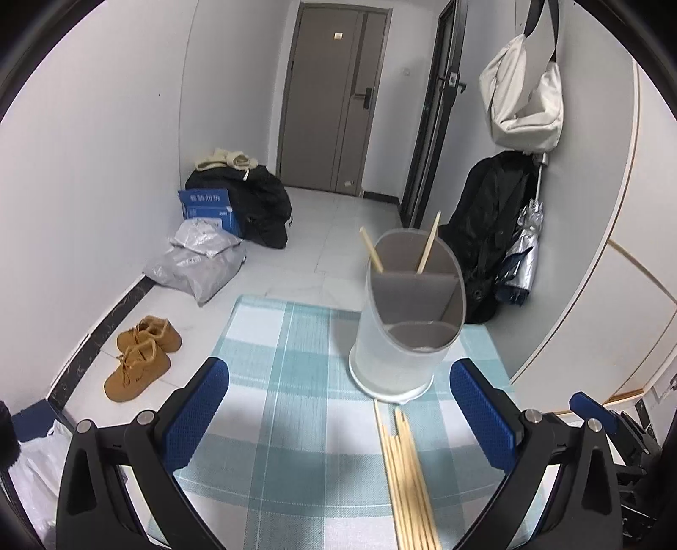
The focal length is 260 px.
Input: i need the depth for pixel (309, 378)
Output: Estimated at 310 mm.
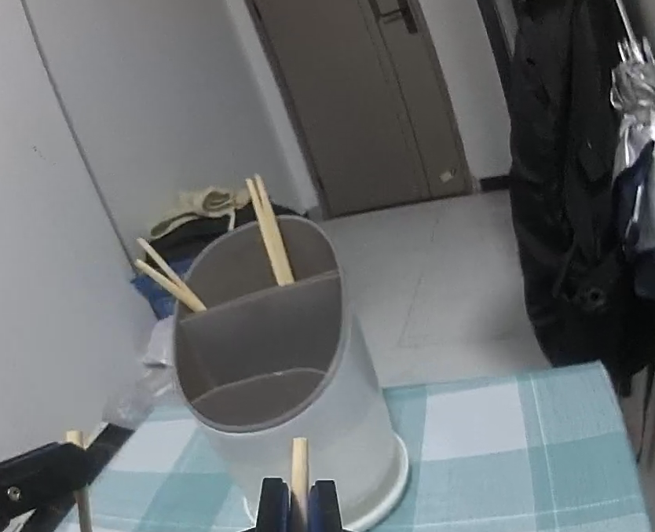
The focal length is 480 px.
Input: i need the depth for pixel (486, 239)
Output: Estimated at 1822 mm.
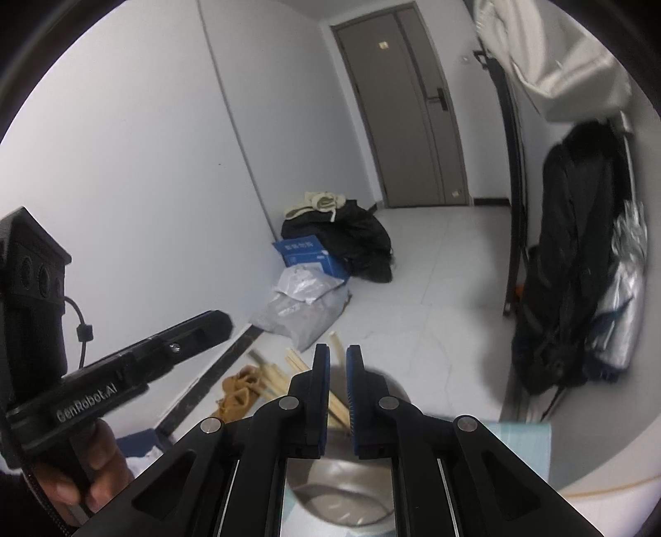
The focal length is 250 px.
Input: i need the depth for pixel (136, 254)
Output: Estimated at 723 mm.
